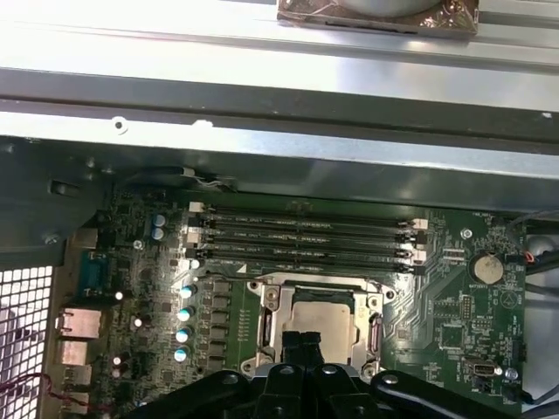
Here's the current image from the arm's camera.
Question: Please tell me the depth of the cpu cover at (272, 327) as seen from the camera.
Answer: About 229 millimetres.

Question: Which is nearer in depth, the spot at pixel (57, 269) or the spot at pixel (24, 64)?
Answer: The spot at pixel (57, 269).

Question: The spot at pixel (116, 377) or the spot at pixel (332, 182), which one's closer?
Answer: The spot at pixel (332, 182) is in front.

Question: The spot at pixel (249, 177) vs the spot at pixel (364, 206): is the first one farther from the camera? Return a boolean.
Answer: false

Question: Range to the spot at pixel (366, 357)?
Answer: Its depth is about 230 millimetres.

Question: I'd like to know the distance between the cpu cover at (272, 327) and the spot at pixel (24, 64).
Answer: It's about 278 millimetres.

